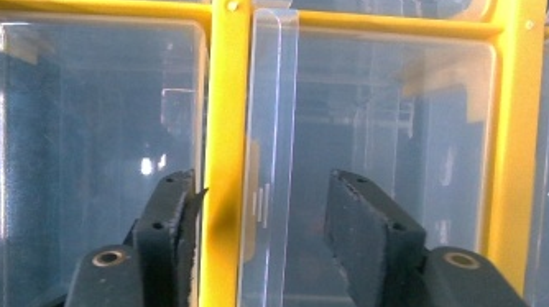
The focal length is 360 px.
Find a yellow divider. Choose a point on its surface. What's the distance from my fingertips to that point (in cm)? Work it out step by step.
Where the fingertips would meet: pixel (262, 199), depth: about 11.4 cm
Yellow divider: pixel (222, 183), depth: about 11.3 cm
Ahead = object depth - fingertip depth = 11.3 - 11.4 = -0.1 cm
Right of the fingertips: about -1.2 cm
Down from the fingertips: about -0.5 cm
Straight-line distance = sqrt(ahead^2 + right^2 + down^2) = sqrt((-0.1)^2 + (-1.2)^2 + (-0.5)^2) = 1.3 cm
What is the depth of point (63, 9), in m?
0.113
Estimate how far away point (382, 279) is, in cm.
7.4
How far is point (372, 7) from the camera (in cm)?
12.1
